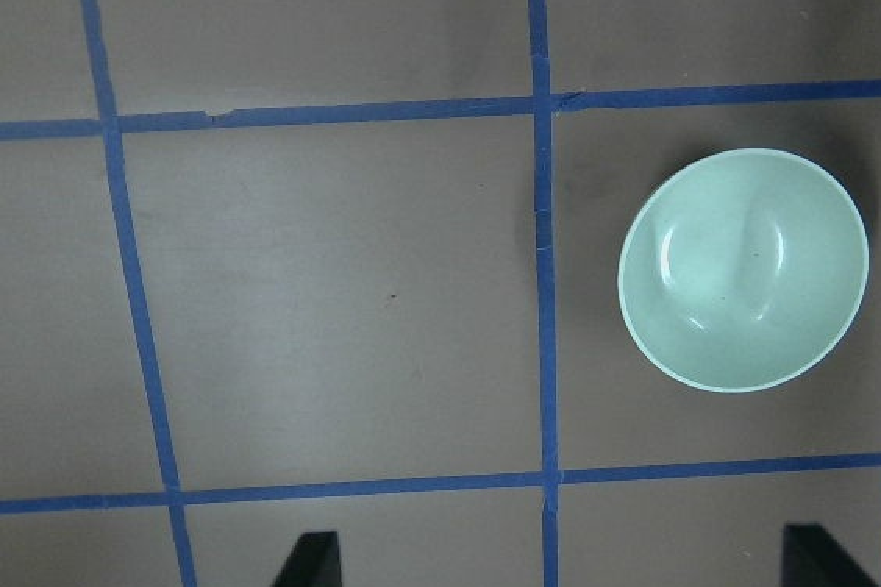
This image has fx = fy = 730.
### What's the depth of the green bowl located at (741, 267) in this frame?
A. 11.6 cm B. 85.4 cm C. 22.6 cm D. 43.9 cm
D.

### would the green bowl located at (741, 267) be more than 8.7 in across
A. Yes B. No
B.

